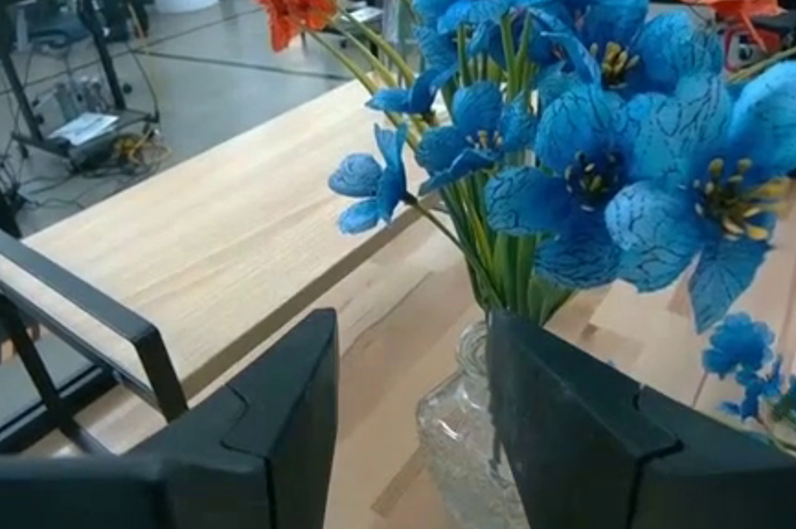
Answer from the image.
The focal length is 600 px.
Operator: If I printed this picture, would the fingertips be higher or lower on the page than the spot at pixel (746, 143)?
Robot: lower
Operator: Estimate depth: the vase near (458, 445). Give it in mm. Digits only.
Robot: 278
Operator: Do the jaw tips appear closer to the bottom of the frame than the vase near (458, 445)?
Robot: no
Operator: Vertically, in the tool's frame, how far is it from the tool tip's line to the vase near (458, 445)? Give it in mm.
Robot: down: 134
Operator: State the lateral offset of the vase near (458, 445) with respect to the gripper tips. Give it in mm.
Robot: right: 36
